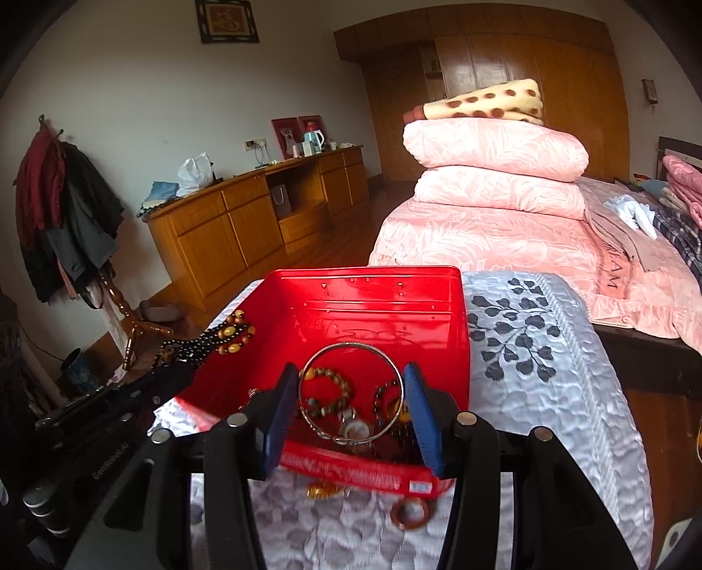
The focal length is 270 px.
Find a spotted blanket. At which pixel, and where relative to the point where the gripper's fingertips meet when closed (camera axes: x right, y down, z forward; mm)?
[487, 103], offset (447, -677, 496)

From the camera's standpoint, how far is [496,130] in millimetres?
630

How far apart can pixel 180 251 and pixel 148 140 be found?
0.942 m

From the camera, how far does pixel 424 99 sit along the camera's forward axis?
9.284ft

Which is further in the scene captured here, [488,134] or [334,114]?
[334,114]

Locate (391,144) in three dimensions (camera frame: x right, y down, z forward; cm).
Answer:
(60.0, -230.0, 350.2)

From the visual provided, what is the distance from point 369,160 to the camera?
3561 mm

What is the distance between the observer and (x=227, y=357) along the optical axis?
0.891 feet

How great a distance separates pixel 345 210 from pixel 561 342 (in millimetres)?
2506

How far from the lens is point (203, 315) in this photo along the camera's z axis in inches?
57.74

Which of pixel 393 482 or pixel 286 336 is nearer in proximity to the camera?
pixel 393 482

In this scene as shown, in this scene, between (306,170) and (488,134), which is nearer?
(488,134)

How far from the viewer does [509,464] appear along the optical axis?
0.061 m

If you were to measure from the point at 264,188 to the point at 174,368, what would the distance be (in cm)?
182.2

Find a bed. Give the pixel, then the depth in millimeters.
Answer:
[549, 333], 252 millimeters

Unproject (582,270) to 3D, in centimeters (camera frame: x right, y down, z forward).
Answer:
(61.0, -7.4, 51.3)

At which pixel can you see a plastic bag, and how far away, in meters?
[195,173], 1.328 meters

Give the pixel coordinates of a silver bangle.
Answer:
(351, 393)

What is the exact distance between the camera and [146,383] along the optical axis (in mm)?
117

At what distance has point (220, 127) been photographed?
168.6cm

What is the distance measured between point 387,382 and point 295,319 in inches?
7.01
